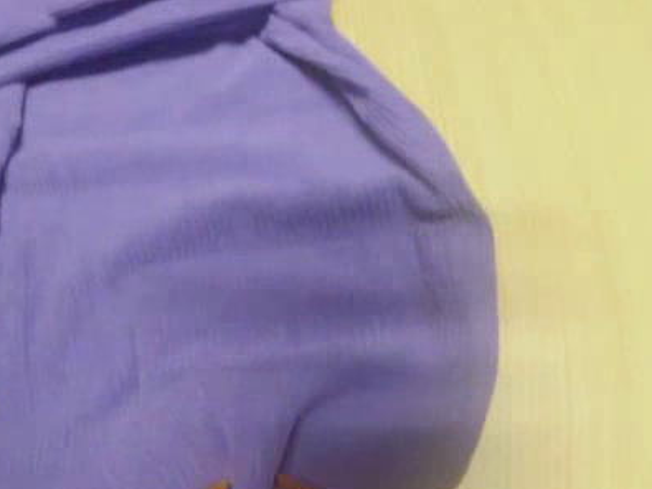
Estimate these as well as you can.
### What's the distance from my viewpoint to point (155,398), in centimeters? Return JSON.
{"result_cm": 16.7}

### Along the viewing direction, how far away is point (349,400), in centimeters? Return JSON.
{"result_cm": 16.9}

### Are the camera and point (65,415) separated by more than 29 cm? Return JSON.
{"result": false}

